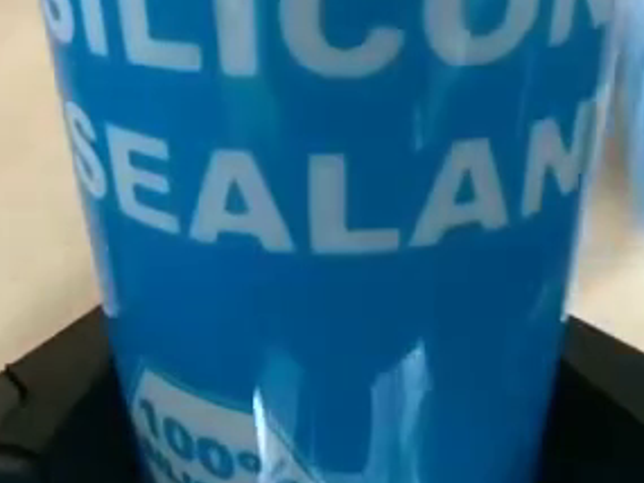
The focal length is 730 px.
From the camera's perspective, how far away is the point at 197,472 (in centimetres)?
6.9

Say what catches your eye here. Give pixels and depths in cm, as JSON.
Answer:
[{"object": "tube", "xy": [319, 229], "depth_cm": 5.5}]

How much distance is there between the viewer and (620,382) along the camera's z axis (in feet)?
0.25

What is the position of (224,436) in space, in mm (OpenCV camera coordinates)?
(-9, 17, 65)

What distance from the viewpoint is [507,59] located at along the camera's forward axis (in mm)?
53

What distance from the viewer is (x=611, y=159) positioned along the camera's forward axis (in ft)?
0.85

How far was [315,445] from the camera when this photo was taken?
64mm

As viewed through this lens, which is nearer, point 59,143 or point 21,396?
point 21,396

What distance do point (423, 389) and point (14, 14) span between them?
191 millimetres

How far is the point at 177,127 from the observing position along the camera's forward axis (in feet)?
0.17

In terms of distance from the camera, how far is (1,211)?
0.23m

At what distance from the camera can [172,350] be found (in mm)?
63

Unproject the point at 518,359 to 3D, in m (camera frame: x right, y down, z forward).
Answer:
(0.017, 0.010, 0.068)

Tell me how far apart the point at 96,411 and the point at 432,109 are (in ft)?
0.14
